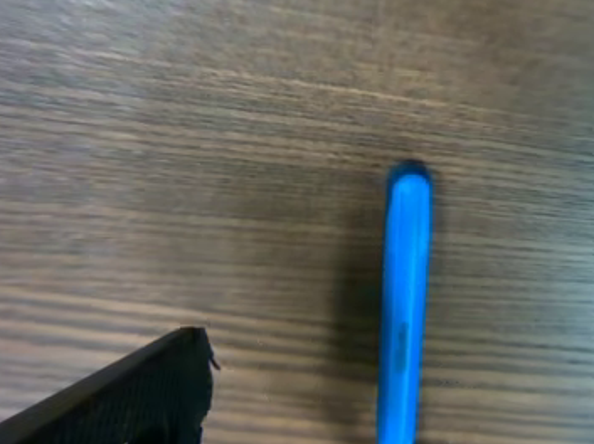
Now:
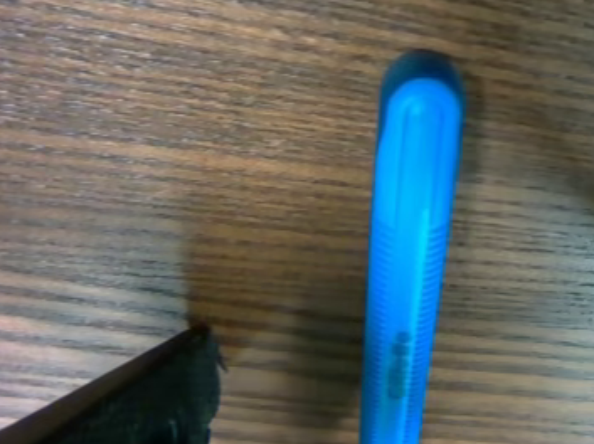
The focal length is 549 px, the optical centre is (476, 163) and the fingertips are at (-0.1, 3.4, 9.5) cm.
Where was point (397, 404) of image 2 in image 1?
[401, 391]
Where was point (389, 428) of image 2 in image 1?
[396, 416]
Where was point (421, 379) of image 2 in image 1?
[416, 368]
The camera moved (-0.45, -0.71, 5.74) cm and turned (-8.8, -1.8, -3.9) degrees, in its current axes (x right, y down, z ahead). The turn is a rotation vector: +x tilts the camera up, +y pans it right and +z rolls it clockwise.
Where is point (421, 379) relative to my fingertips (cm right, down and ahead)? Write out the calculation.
Match in image 1: (416, 368)
Lens distortion: small
With the camera's turn undone = (416, 368) rotated by (8.8, 1.8, 3.9) degrees = (425, 272)
Parallax in y = 272 - 379 = -107 px
Pixels from centre = 272 - 163 = 109 px
Depth = (focal length * move down - pixels from centre * move ahead) / parallax = (549 * (-0.71) - 109 * 5.74) / (-107) = (-389.79 - 625.66) / (-107) = -1015.45 / (-107) = 9.5 cm
Right of the camera = (x - centre x) * depth / focal length = (421 - 476) * 9.5 / 549 = -1.0 cm
Down from the camera = (y - centre y) * depth / focal length = (379 - 163) * 9.5 / 549 = 3.7 cm
From the fingertips = (right, down, depth) - fingertips = (-1.0, 3.7, 9.5) - (-0.1, 3.4, 9.5) = (-0.9, 0.3, 0.0) cm
Between the fingers? yes
